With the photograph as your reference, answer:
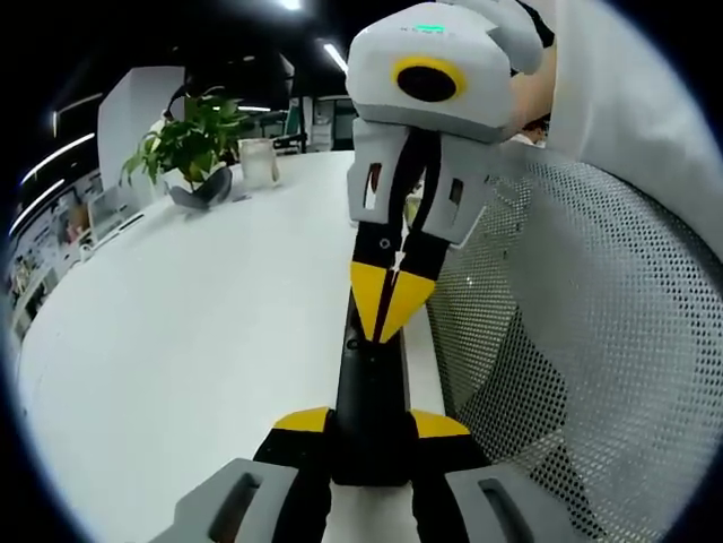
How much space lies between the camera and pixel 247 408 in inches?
4.78

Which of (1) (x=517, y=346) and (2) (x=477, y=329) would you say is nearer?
(1) (x=517, y=346)

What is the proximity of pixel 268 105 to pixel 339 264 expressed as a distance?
6.198 m

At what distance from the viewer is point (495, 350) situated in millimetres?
167

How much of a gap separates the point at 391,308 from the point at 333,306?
3.39 inches

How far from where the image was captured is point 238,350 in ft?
0.514

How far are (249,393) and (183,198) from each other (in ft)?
1.593

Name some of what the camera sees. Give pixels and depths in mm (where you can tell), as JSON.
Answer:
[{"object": "long black remote control", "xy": [373, 385], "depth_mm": 113}, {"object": "potted plant", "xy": [192, 141]}, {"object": "white cup", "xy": [258, 162], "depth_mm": 467}, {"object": "white table", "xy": [203, 339], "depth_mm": 160}]

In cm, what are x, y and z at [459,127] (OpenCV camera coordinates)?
(4.0, -7.9, 8.9)

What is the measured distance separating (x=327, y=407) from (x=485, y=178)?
0.136 meters

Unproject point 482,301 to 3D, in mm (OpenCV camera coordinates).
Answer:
(93, 7, 191)

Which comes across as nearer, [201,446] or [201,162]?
[201,446]

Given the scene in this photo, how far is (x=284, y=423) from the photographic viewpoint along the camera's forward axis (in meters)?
0.084

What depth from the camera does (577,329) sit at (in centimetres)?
11.2

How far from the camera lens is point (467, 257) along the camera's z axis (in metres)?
0.220

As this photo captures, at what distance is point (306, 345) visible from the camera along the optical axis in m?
0.165

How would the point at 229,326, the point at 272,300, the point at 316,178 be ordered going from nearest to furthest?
the point at 229,326 < the point at 272,300 < the point at 316,178

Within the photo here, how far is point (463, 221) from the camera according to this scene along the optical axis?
0.360 feet
